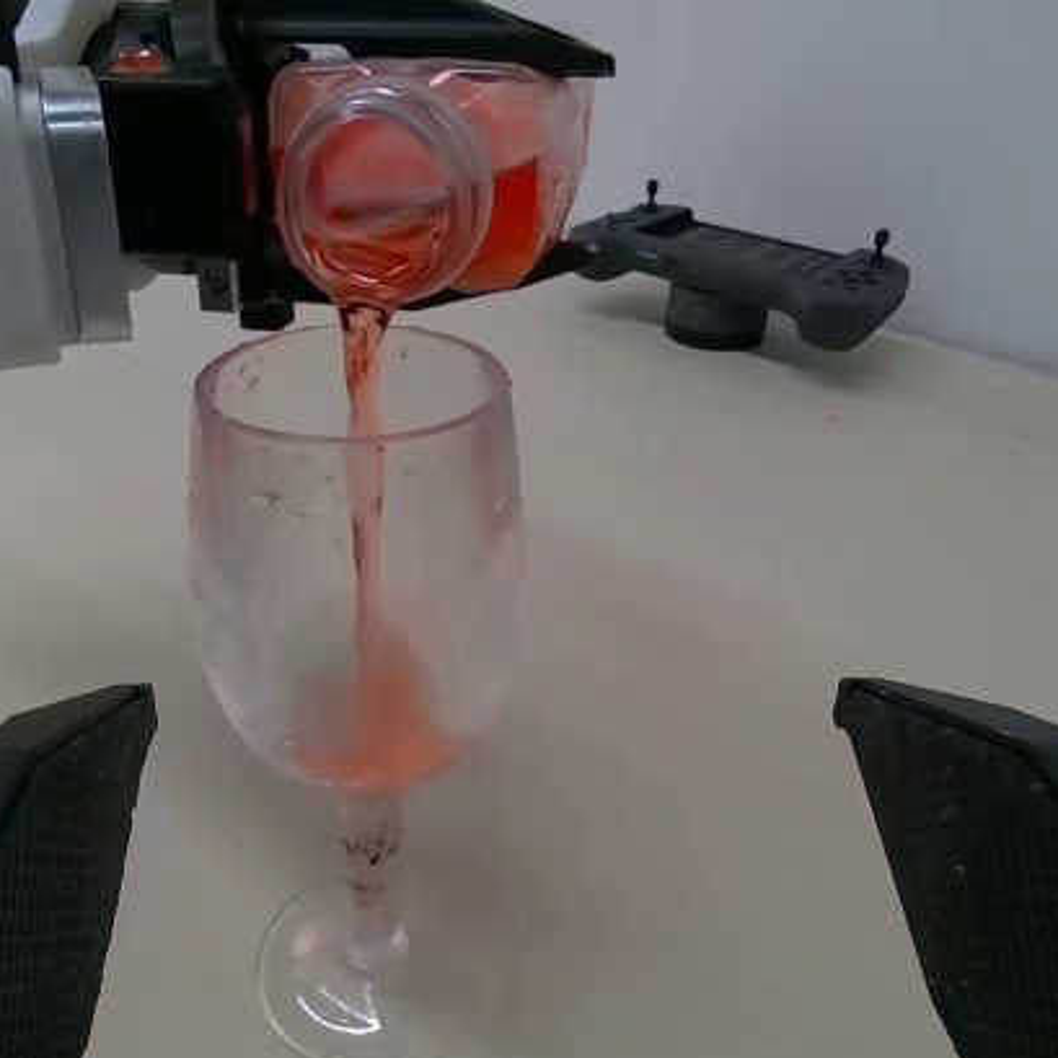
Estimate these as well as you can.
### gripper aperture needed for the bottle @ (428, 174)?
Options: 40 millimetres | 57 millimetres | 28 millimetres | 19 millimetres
40 millimetres

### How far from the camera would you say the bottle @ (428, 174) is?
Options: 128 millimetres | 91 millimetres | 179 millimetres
179 millimetres

